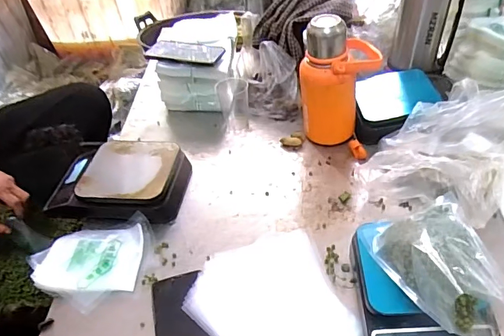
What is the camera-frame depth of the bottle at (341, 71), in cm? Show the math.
Edge pixels: (338, 15), (315, 144)
Real size across the view ≈ 23.4 cm
Size in pixels = √((338 - 315)² + (144 - 15)²) = 131 px
Focal length ≈ 420 px
Depth = focal length · real size / size in pixels = 420 · 23.4 / 131 = 75.0 cm
